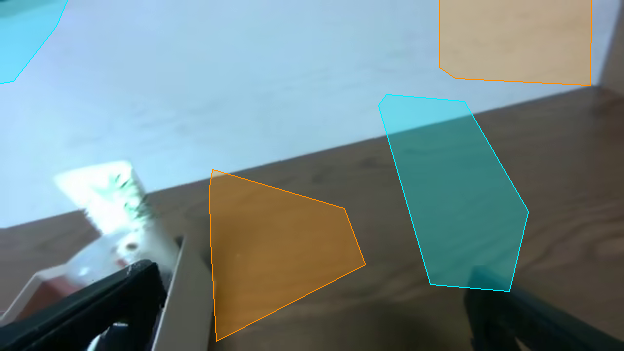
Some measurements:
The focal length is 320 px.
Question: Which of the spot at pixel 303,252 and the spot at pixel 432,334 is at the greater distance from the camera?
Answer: The spot at pixel 303,252.

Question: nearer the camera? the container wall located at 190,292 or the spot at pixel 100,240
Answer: The spot at pixel 100,240.

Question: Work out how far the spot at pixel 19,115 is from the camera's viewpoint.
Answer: About 55.0 centimeters.

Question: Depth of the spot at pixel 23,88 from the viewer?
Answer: About 52.6 centimeters.

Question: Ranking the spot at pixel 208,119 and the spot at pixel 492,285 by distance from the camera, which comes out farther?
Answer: The spot at pixel 208,119.

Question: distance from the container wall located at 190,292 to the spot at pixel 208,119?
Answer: About 33.4 centimeters.

